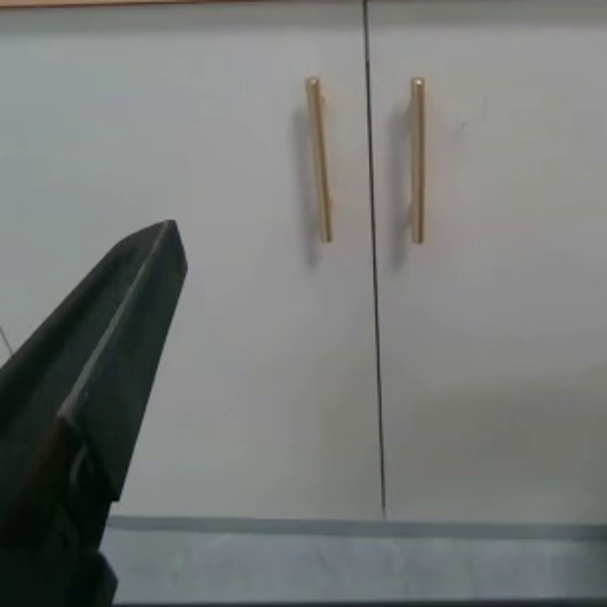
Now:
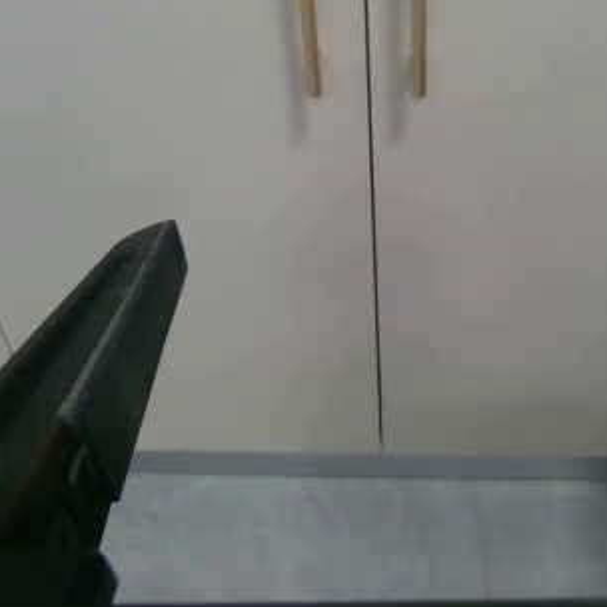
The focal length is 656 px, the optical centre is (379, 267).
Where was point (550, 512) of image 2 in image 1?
[539, 569]
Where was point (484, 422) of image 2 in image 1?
[477, 493]
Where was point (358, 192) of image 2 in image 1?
[363, 309]
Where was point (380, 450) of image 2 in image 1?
[383, 517]
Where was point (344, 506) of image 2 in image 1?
[350, 563]
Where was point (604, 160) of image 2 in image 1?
[581, 284]
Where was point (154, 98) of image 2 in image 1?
[183, 234]
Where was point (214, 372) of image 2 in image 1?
[233, 452]
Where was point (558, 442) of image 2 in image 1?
[545, 510]
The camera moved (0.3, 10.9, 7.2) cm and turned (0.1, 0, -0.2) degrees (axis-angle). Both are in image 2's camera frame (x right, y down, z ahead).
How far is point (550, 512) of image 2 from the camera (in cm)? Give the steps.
Match in image 1: (539, 569)
Lens distortion: small
Corrected for the turn = (539, 569) rotated by (-0.1, 0, 0.2) degrees = (538, 571)
Disparity in y = 571 − 512 = 59 px
Pixels from centre = 571 − 267 = 304 px
Depth = (focal length × move down − pixels from centre × move ahead) / disparity = (656 × 10.9 − 304 × 7.2) / 59 = (7150.4 − 2188.8) / 59 = 4961.6 / 59 = 84.1 cm
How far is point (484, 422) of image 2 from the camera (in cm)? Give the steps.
Match in image 1: (477, 493)
Lens distortion: small
Corrected for the turn = (477, 493) rotated by (-0.1, 0, 0.2) degrees = (476, 495)
Disparity in y = 495 − 422 = 73 px
Pixels from centre = 495 − 267 = 228 px
Depth = (focal length × move down − pixels from centre × move ahead) / disparity = (656 × 10.9 − 228 × 7.2) / 73 = (7150.4 − 1641.6) / 73 = 5508.8 / 73 = 75.5 cm
